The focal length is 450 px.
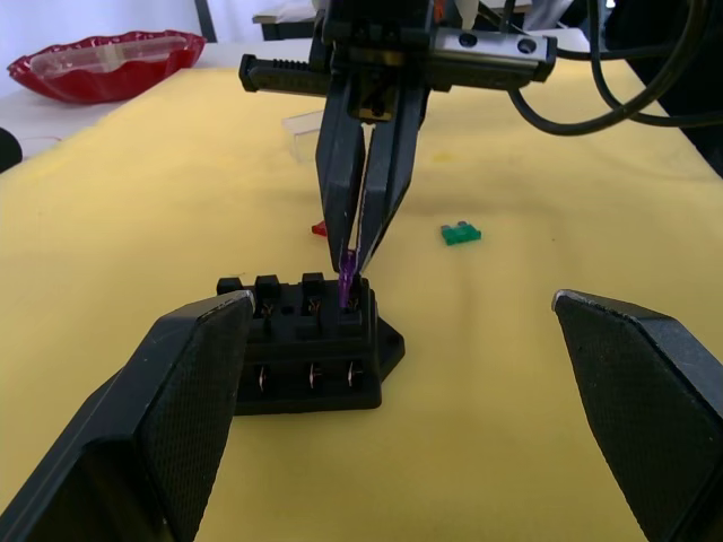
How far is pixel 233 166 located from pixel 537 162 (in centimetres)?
21.4

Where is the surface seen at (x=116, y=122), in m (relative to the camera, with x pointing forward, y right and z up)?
(0.452, -0.249, 0.147)

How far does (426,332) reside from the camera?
0.596 feet

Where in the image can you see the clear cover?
(303, 127)

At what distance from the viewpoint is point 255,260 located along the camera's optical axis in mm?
236

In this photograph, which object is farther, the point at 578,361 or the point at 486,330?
the point at 486,330

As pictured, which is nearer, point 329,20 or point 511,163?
point 329,20

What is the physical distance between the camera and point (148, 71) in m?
0.543

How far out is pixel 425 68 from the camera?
0.163 meters

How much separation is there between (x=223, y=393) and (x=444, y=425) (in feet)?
0.294

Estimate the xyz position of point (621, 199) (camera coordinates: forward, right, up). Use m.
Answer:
(0.250, 0.147, 0.038)

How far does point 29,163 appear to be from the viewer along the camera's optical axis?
38.1cm

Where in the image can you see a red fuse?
(320, 228)

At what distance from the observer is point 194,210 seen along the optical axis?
286mm

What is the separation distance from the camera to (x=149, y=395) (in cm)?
6.0

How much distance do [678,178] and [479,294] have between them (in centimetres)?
16.5

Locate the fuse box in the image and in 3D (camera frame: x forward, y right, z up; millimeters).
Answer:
(311, 349), at (154, -17, -28)

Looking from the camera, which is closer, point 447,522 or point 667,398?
point 667,398

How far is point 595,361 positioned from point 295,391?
10.3cm

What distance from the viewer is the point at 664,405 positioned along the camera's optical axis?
0.215ft
